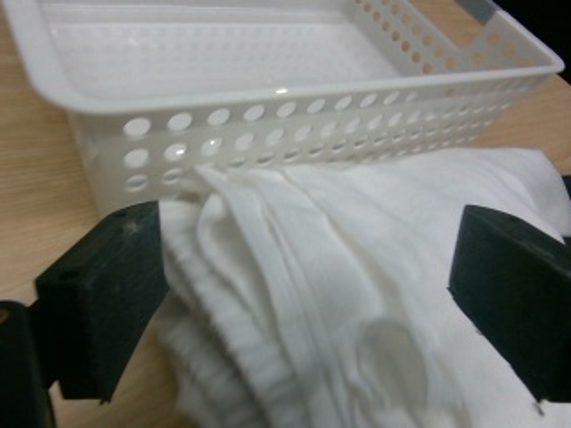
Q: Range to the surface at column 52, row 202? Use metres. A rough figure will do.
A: 0.18 metres
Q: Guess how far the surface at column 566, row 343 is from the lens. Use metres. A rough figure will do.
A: 0.07 metres
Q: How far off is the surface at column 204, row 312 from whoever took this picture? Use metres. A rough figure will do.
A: 0.12 metres
